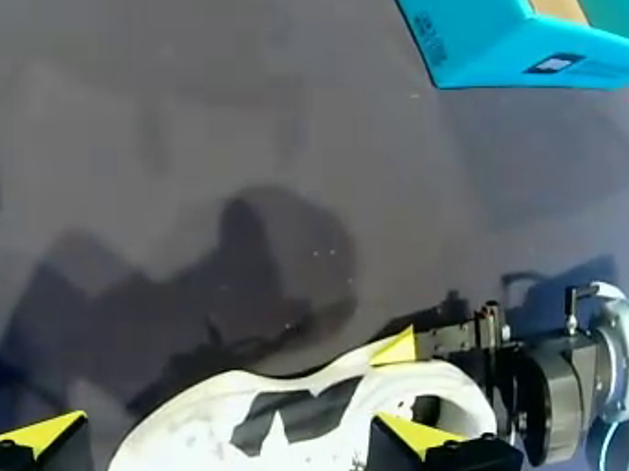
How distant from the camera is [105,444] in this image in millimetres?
258

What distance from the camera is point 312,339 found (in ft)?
0.989

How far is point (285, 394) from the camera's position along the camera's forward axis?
261mm

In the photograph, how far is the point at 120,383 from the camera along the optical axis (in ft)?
0.868

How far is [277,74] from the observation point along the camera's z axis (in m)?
0.301

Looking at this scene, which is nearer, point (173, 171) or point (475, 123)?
point (173, 171)

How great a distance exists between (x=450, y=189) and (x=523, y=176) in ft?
0.328

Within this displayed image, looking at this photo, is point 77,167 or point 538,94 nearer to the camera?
point 77,167

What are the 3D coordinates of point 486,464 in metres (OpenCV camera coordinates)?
(0.041, 0.047, 0.068)

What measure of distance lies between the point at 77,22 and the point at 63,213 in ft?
0.589

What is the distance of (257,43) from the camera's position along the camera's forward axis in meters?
0.299

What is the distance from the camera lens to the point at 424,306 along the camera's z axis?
32.5 cm

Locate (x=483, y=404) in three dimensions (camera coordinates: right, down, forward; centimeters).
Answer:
(11.6, 10.5, 22.2)

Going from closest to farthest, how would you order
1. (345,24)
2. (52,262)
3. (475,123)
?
(52,262), (345,24), (475,123)

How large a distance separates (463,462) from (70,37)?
15.09 inches

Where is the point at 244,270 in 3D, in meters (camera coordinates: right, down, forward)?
(-0.053, 0.026, 0.291)

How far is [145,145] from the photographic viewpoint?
276 mm

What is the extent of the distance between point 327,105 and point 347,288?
15.0cm

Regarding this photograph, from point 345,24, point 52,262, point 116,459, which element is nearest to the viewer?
point 116,459

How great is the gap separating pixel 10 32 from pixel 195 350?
34.9 centimetres

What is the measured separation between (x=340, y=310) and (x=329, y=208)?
0.082 meters

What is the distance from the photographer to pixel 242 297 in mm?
290

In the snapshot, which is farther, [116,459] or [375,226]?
[375,226]
